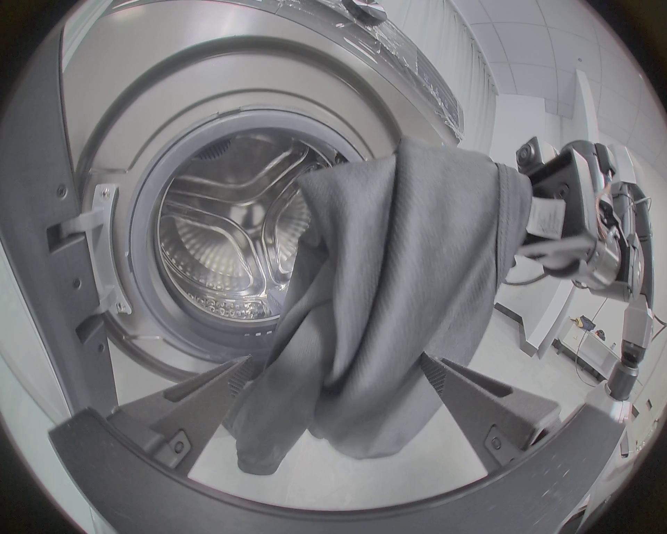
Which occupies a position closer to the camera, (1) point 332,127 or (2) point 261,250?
(1) point 332,127

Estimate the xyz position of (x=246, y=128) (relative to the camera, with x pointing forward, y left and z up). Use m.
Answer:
(0.124, 0.075, 0.121)

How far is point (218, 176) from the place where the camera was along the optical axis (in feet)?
1.14

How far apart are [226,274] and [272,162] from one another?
12.39 inches

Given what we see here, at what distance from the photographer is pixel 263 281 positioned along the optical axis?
0.52m

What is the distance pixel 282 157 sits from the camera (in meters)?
0.41

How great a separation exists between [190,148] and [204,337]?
0.714 feet

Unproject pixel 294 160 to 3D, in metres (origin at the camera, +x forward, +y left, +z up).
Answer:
(0.426, 0.101, 0.280)

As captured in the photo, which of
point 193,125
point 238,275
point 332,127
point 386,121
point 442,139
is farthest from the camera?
point 238,275

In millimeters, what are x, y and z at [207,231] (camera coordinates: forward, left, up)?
(382, 305, 87)

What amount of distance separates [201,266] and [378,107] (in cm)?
48.9

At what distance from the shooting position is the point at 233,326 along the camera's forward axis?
0.27 metres

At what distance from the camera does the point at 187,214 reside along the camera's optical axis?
13.43 inches

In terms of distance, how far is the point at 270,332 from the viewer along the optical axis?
303mm

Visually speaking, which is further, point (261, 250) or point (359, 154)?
point (261, 250)

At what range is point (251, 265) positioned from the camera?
1.568 feet

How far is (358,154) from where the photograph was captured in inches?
7.58

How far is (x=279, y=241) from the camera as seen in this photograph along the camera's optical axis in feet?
1.62

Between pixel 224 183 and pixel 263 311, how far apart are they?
359 millimetres

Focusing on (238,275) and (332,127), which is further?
(238,275)

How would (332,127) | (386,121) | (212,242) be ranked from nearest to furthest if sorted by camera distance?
(332,127)
(386,121)
(212,242)

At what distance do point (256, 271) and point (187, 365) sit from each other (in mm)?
336

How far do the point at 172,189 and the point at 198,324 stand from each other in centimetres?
31.7
